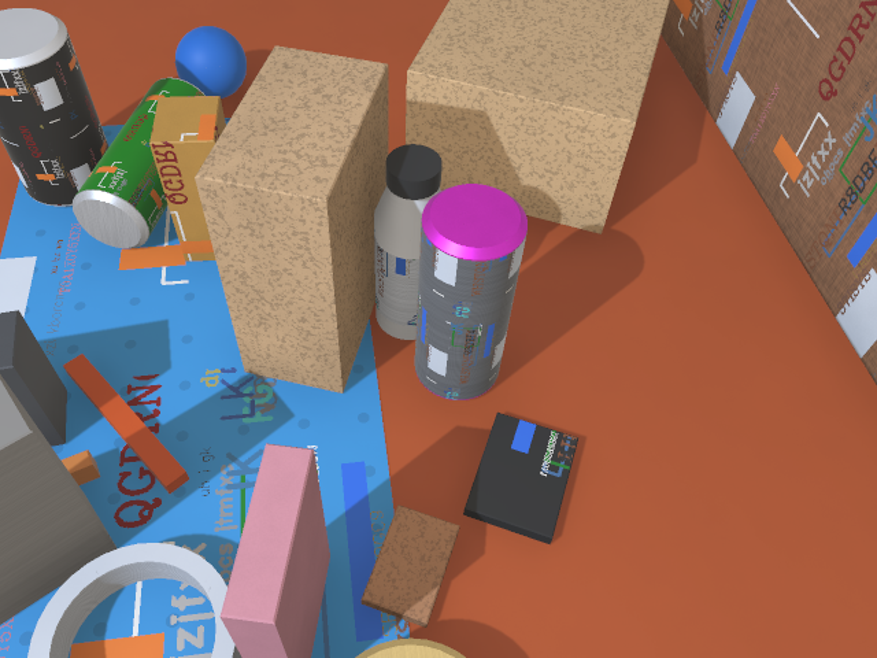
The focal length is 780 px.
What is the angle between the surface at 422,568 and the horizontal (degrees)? 0 degrees
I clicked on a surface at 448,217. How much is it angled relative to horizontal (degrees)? 0 degrees
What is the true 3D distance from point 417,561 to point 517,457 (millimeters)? 84 millimeters
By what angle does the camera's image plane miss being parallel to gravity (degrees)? 53 degrees
